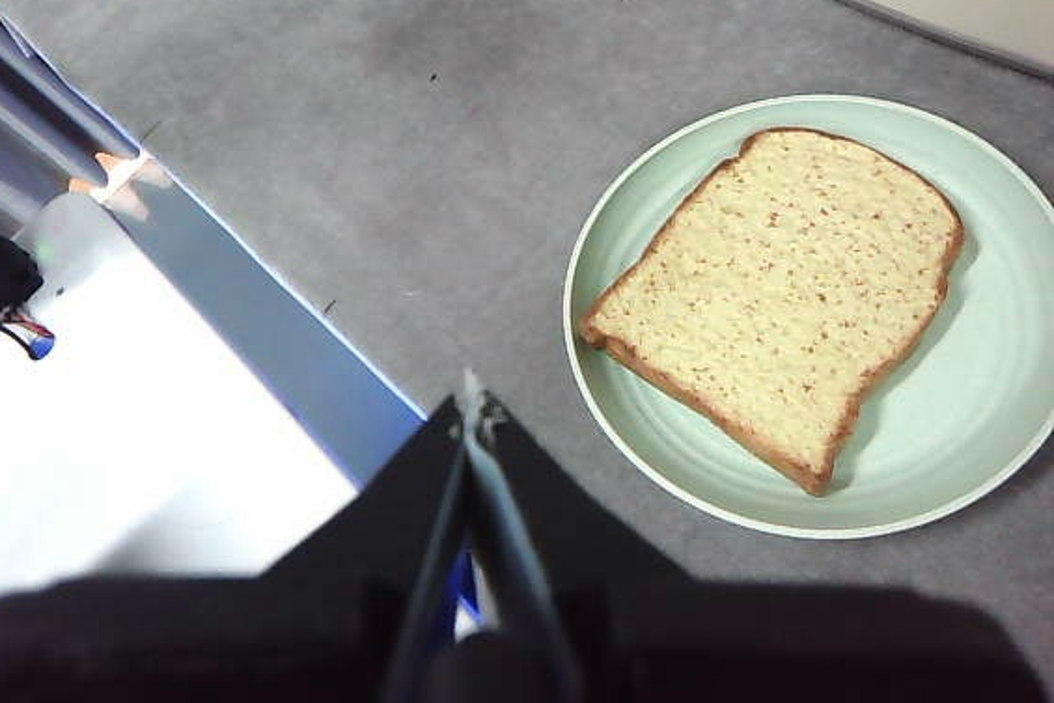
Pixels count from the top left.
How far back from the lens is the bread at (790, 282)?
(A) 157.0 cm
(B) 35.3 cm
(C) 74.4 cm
B
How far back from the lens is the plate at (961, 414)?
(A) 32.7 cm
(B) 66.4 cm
A
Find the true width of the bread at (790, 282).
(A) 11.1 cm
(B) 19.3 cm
A
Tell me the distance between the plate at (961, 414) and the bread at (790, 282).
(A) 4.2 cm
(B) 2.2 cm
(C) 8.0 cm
C
